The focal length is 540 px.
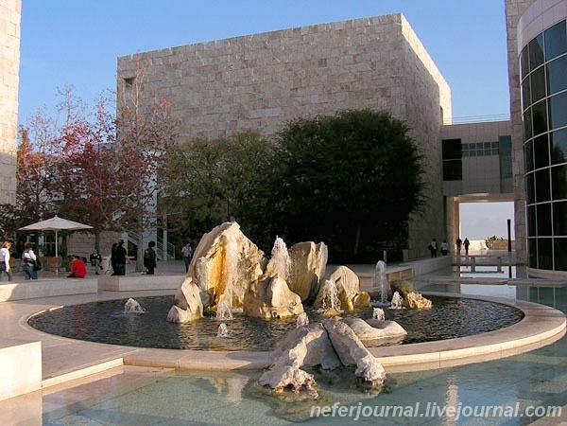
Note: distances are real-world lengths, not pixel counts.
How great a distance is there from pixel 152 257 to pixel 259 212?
37.7 feet

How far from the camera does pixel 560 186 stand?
22859 mm

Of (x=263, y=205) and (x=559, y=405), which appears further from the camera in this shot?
(x=263, y=205)

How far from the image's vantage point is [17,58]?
28297 millimetres

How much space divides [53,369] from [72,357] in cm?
64

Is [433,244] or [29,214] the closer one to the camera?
[29,214]

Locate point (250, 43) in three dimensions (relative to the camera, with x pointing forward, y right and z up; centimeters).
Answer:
(4131, -250, 1299)

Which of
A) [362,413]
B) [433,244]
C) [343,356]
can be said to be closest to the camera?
[362,413]

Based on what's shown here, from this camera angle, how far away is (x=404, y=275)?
22.8 meters

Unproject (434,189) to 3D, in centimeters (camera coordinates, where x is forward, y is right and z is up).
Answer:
(4403, 1230, 189)

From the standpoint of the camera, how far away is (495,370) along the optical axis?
22.2ft

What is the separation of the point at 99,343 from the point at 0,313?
4.87m

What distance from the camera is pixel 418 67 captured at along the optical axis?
137 feet

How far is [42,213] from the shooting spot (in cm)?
2909

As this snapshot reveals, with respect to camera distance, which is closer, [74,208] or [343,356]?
[343,356]

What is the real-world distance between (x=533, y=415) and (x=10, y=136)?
1128 inches

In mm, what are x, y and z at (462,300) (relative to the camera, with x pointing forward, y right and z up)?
(14172, 4703, -2296)

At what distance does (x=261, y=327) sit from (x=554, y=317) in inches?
224

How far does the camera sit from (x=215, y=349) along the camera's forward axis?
818 centimetres

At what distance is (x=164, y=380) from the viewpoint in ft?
21.1

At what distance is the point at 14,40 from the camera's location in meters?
28.1

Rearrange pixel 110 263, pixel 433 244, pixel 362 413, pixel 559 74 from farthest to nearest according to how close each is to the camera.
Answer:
pixel 433 244 > pixel 110 263 > pixel 559 74 > pixel 362 413

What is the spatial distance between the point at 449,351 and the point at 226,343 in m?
3.47
